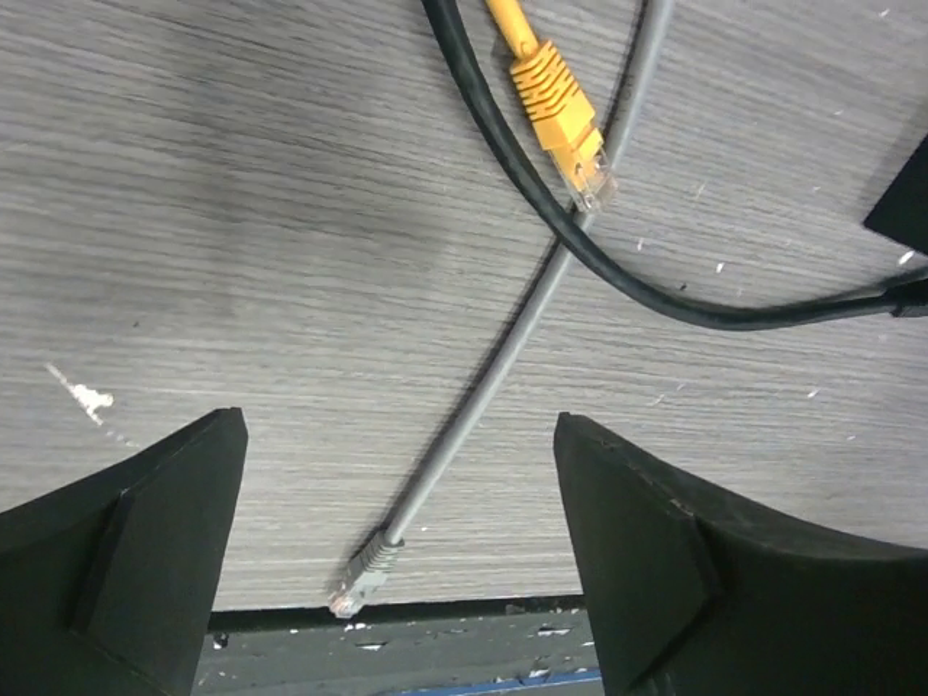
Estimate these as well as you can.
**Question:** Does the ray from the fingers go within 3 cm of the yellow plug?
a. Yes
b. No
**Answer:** b.

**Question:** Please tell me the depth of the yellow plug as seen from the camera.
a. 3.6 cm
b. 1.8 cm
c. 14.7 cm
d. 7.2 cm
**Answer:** c.

